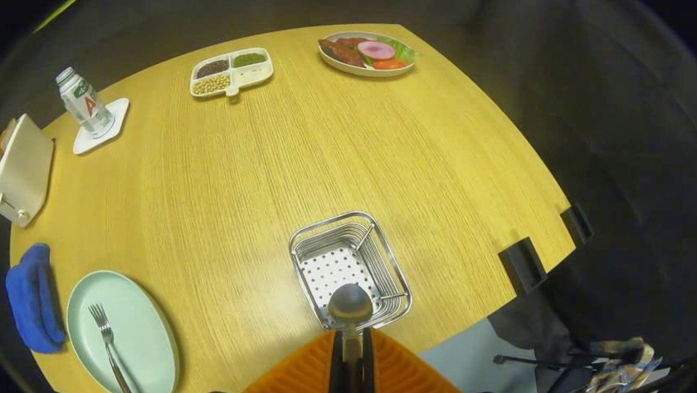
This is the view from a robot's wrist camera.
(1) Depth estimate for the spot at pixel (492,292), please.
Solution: 27.2 cm
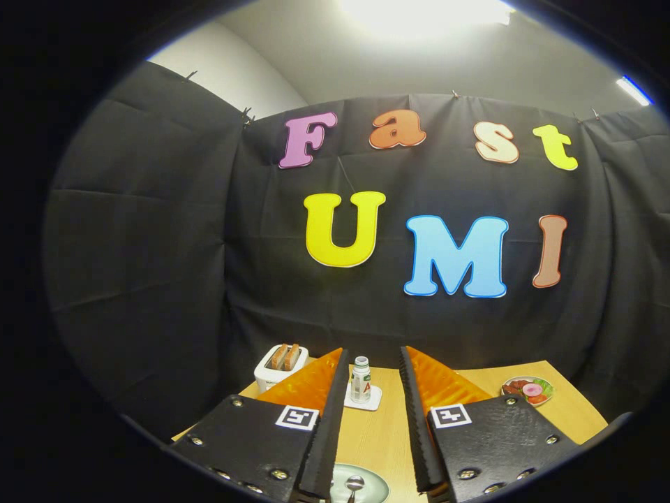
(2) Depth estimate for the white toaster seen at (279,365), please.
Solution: 50.9 cm
